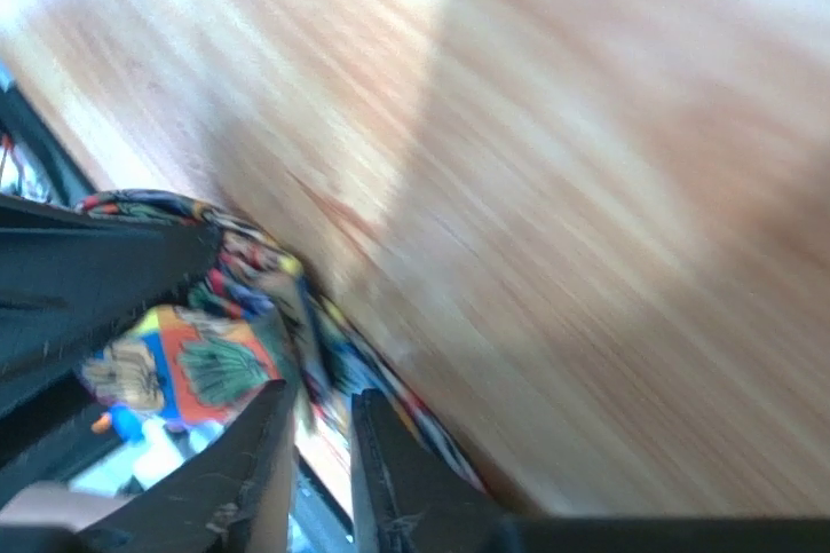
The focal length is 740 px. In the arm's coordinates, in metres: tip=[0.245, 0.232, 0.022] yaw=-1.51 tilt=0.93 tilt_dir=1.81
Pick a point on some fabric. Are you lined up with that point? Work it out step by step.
Fabric: at (253, 290)
Where the gripper would land if lowered straight down: (367, 364)
Error right in the picture ~ -0.026 m
Error up in the picture ~ 0.007 m
Picture right, in the arm's axes = (cos(yaw), sin(yaw)) = (cos(-1.51), sin(-1.51)) = (0.061, -0.998)
Picture up, in the arm's axes = (-sin(yaw), cos(yaw)) = (0.998, 0.061)
Move = error right * picture right + error up * picture up = -0.026 * (0.061, -0.998) + 0.007 * (0.998, 0.061) = (0.005, 0.026) m
New position = tip + move = (0.245, 0.232) + (0.005, 0.026) = (0.250, 0.258) m
Distance to move = sqrt(0.005**2 + 0.026**2) = 0.026 m
Lined up (within 0.02 m)? 0.026 >= 0.02, so no
